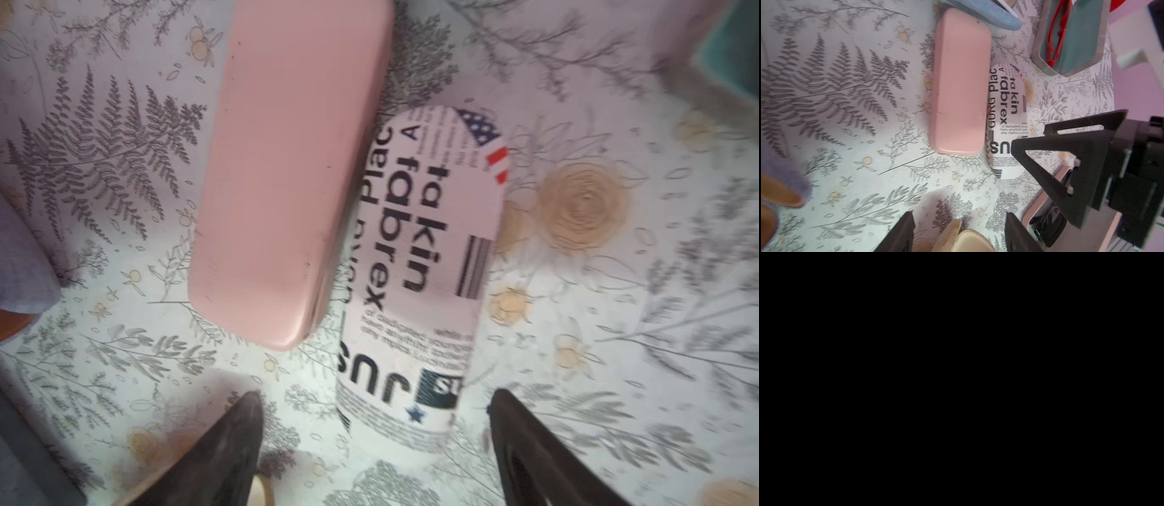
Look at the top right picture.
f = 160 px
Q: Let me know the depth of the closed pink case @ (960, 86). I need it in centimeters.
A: 18.6 cm
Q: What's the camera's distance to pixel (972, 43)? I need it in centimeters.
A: 19.5 cm
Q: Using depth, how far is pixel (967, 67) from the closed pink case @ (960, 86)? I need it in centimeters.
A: 2.5 cm
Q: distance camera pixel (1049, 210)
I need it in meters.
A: 0.286 m
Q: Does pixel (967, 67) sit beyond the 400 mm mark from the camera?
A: no
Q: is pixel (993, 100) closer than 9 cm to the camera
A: no
